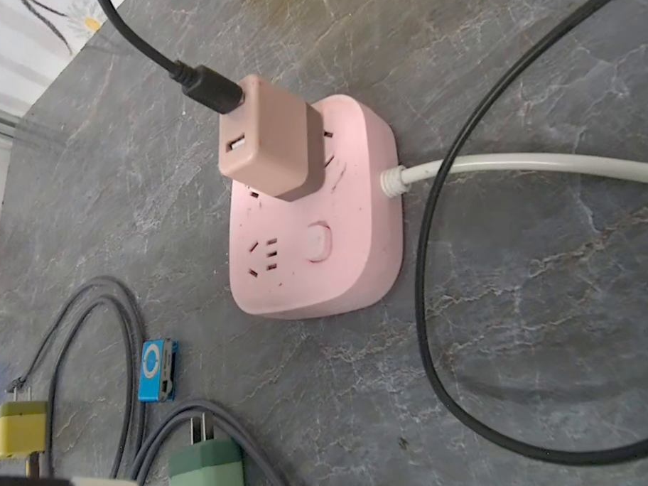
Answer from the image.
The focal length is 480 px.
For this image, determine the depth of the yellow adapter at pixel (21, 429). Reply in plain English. The camera sees the yellow adapter at pixel (21, 429) at a depth of 43.4 centimetres.
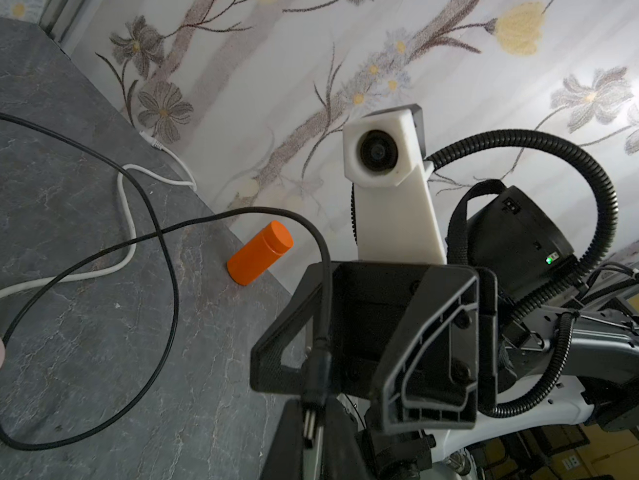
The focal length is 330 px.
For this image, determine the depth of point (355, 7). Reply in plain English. The camera sees point (355, 7) at a depth of 55.3 centimetres.
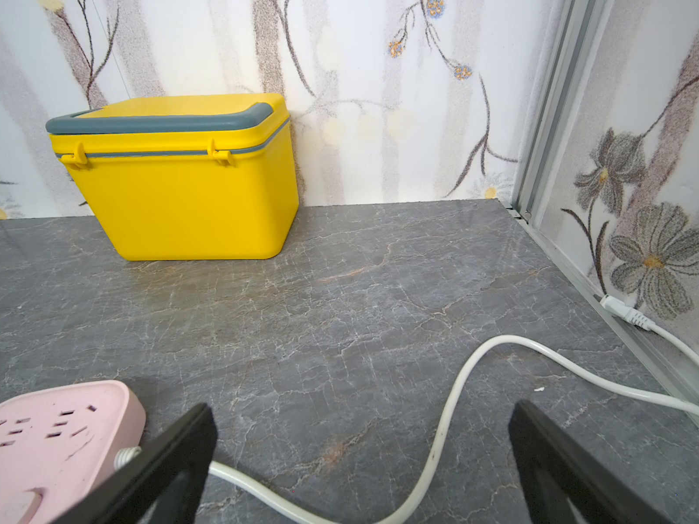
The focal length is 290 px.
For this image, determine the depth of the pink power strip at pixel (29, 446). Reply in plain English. The camera sees the pink power strip at pixel (29, 446) at a depth of 18.5 centimetres.
